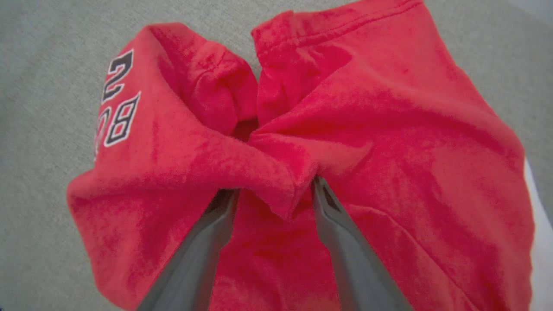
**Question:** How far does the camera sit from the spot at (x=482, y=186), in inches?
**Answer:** 5.1 inches

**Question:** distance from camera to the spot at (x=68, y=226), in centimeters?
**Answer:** 13.3 centimeters

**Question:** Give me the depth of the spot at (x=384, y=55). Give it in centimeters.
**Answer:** 14.1 centimeters

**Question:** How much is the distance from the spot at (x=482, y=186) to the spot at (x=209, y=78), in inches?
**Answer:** 7.1 inches

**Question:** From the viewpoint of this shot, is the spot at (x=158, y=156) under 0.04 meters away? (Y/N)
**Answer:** N

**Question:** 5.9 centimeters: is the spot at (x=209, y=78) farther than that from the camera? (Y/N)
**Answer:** Y

